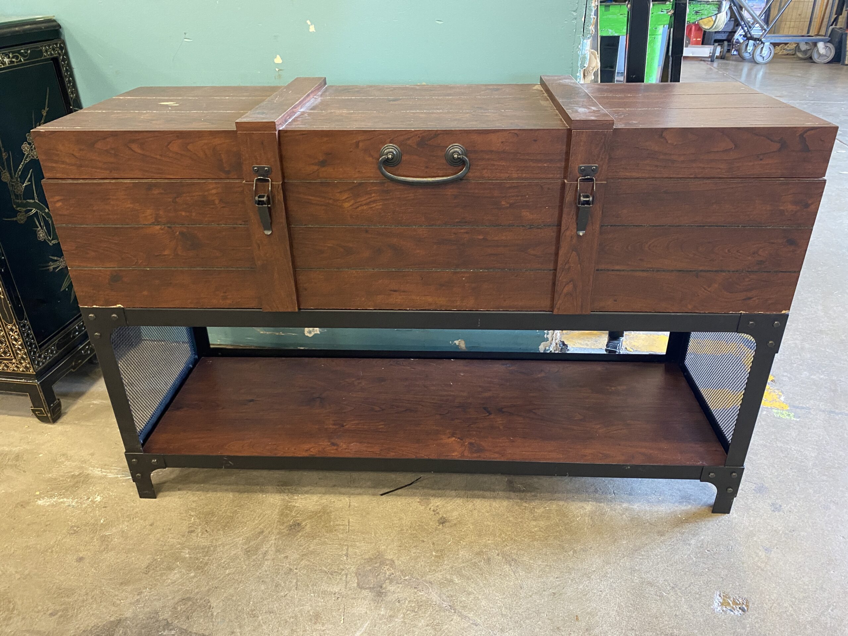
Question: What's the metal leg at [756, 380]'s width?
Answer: About 3.3 cm.

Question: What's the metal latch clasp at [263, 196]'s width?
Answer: About 2.5 cm.

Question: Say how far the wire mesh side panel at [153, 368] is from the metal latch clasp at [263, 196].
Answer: It's about 61.2 cm.

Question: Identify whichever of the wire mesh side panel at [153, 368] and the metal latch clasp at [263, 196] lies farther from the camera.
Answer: My answer is the wire mesh side panel.

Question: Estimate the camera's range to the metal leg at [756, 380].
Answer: Estimated at 138.7 cm.

